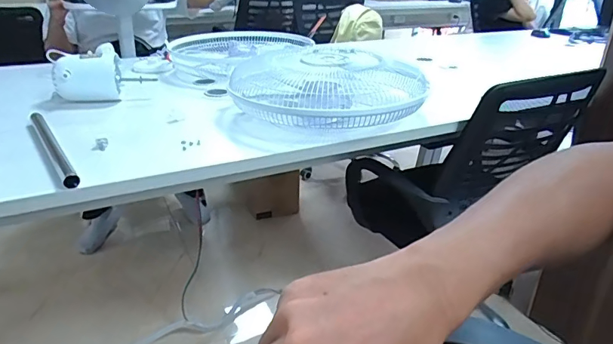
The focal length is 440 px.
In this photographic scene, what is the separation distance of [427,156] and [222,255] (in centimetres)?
99.6

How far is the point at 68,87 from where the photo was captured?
1066 mm

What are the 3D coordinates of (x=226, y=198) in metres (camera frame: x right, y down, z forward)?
(-0.388, 0.127, 2.166)

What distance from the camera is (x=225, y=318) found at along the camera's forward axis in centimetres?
151.5

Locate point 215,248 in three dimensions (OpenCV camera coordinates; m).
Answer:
(-0.412, 0.347, 2.014)

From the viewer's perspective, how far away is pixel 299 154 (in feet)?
2.979

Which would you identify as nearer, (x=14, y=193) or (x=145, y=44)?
(x=14, y=193)

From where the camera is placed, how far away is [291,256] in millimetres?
2043

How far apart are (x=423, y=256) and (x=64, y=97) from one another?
109.1cm

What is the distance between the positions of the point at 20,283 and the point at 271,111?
1.500 meters

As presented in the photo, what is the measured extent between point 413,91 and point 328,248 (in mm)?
1210

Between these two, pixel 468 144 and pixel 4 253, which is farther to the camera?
pixel 4 253

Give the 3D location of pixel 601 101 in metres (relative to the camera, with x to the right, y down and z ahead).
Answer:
(0.775, -0.186, 1.170)

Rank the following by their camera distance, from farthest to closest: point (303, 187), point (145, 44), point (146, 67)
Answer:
point (303, 187)
point (145, 44)
point (146, 67)

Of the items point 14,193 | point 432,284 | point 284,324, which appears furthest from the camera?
point 14,193

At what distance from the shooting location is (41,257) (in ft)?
6.230

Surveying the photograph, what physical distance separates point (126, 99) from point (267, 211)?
1.167 m

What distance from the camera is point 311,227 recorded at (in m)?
2.230

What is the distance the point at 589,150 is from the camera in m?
0.357

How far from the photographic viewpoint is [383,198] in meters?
1.263

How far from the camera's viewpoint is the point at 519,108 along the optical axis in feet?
3.301

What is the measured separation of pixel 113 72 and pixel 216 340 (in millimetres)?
879

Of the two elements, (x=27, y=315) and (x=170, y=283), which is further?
(x=170, y=283)
